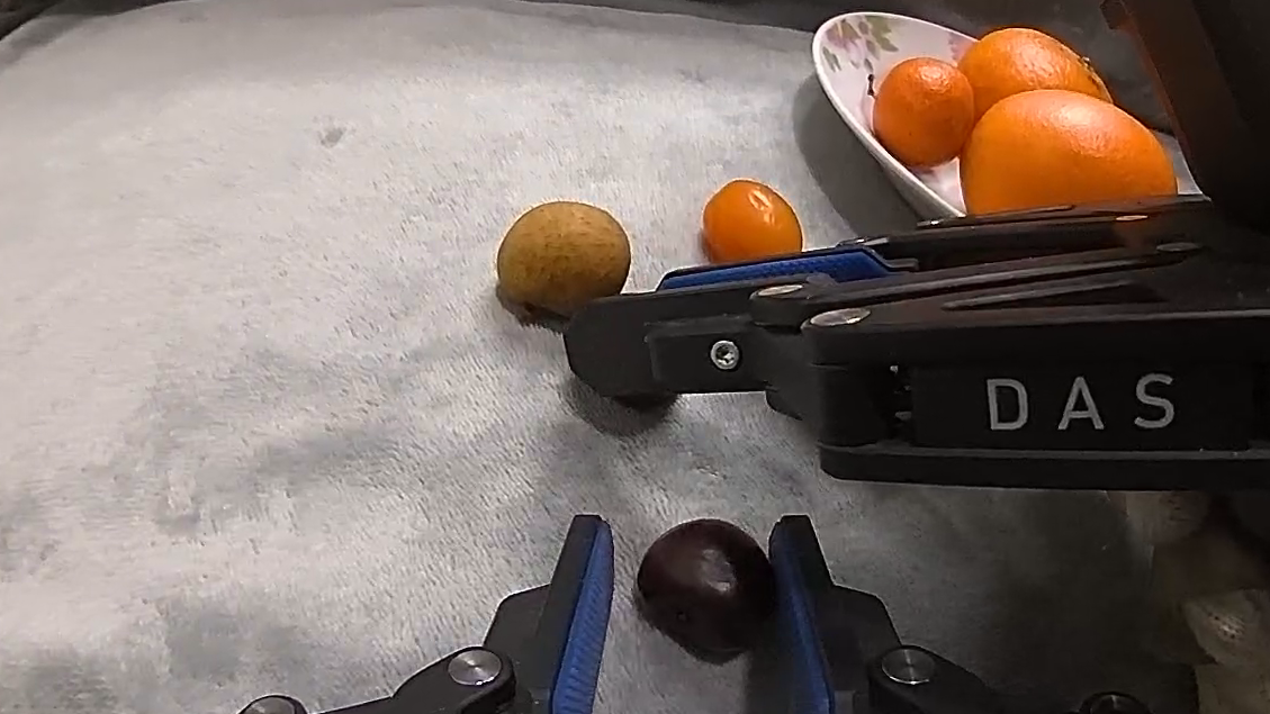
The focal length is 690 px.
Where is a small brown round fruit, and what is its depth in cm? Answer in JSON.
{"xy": [708, 593], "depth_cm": 10.9}
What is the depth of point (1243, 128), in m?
0.07
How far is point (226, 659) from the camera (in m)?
0.09
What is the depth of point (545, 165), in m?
0.19
